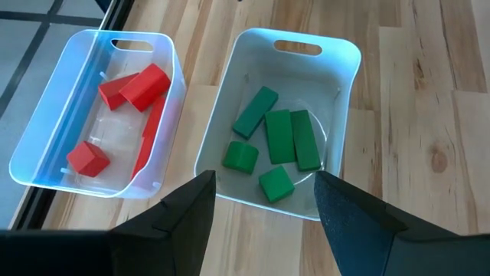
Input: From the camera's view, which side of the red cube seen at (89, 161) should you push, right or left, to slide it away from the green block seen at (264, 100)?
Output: Right.
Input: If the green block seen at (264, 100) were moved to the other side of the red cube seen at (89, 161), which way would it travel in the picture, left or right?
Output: Left.
